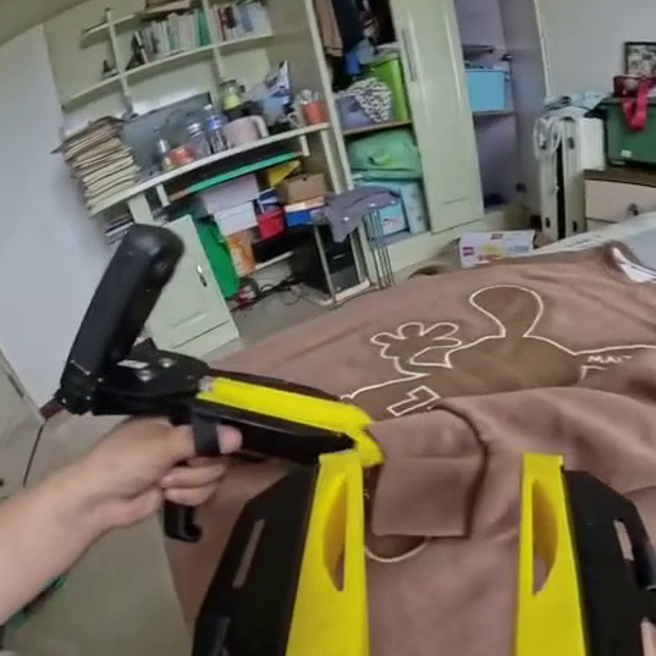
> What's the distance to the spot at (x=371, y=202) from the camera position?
200.9 centimeters
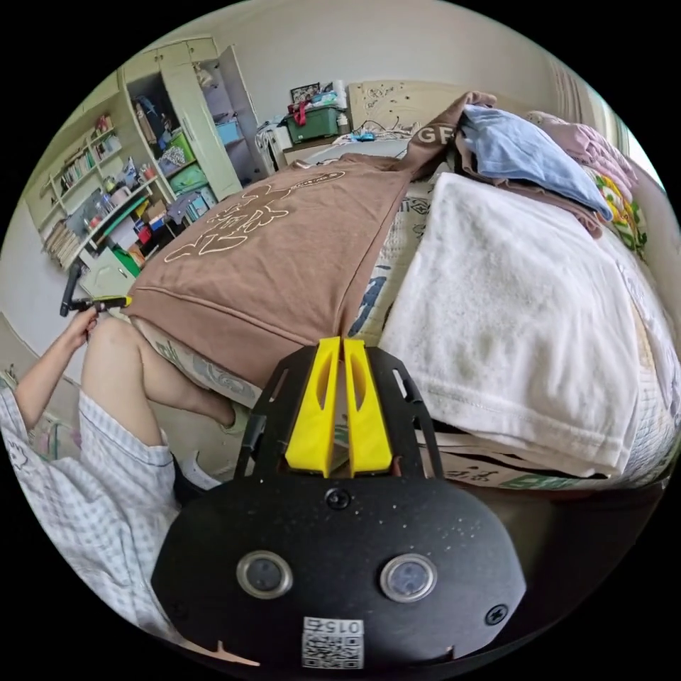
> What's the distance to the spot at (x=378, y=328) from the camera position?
19.6 centimeters
